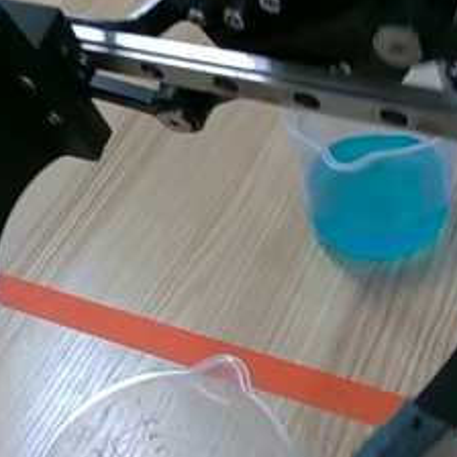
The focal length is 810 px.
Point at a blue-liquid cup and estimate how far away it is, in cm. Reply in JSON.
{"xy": [378, 182], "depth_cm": 37.3}
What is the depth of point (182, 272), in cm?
44.7
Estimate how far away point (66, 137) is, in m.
0.217
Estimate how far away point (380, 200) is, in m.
0.384
